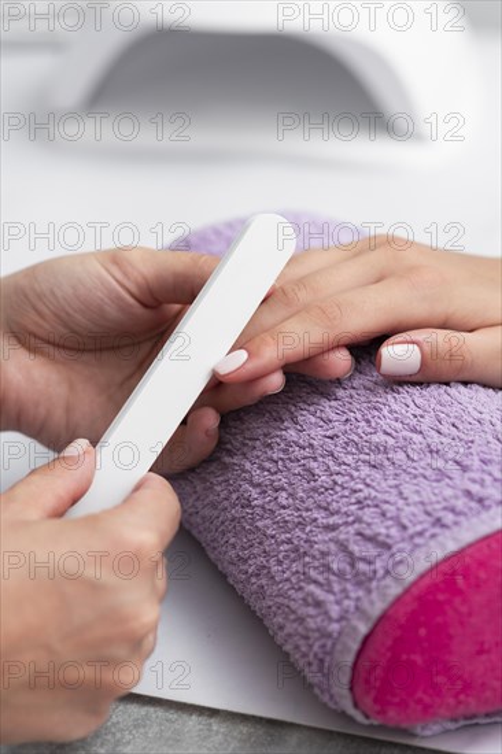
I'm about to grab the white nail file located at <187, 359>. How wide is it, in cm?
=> 1.9 centimetres
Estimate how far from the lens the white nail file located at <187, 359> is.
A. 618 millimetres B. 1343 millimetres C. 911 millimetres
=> A
